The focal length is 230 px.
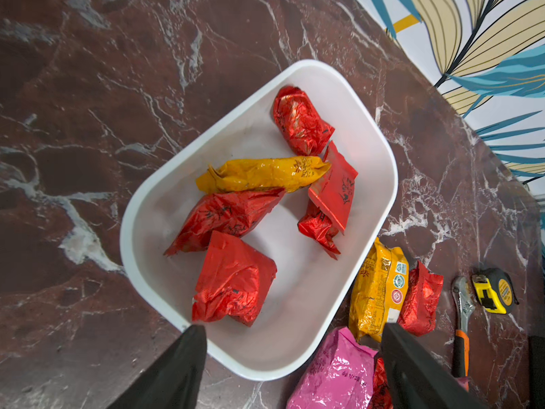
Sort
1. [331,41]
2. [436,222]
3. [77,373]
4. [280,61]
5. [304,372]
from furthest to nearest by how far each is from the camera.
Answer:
[436,222] > [331,41] > [280,61] > [304,372] > [77,373]

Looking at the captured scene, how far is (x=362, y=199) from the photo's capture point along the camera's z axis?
26.7cm

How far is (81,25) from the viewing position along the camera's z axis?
20.3 centimetres

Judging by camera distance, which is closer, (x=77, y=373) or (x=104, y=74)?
(x=77, y=373)

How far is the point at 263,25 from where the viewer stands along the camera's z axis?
0.279 metres

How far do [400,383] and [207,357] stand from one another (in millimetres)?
175

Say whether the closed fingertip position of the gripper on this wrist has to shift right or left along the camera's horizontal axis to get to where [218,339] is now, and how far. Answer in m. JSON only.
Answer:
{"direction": "left", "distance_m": 0.045}

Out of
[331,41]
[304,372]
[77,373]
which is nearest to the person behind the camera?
[77,373]

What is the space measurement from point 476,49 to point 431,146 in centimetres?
18.1

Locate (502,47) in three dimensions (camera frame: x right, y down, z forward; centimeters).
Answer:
(40.5, -25.8, 36.4)

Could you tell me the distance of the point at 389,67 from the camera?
0.374m

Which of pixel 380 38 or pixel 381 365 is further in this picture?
pixel 380 38

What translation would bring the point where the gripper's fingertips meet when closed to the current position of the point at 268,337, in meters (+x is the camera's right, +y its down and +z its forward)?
(-0.012, 0.059, 0.107)

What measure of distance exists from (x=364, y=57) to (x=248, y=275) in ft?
1.184

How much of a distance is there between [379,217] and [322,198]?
68mm

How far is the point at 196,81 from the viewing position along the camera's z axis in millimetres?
235

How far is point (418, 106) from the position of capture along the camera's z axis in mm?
395

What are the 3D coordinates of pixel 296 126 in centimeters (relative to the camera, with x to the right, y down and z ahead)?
(2.7, -7.8, 24.2)

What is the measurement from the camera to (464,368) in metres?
0.324

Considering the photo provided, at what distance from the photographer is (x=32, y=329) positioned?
0.167 metres

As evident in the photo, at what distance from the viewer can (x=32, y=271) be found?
0.562 ft

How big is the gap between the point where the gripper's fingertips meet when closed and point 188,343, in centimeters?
4.0

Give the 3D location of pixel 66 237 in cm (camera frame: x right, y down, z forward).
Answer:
(-14.8, 2.2, 18.1)

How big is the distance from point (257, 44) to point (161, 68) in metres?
0.113

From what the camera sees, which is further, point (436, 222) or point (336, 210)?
point (436, 222)

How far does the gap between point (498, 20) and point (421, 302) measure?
440 millimetres

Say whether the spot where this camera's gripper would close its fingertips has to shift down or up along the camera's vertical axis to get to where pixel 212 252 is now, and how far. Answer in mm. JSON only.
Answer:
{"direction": "up", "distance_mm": 20}
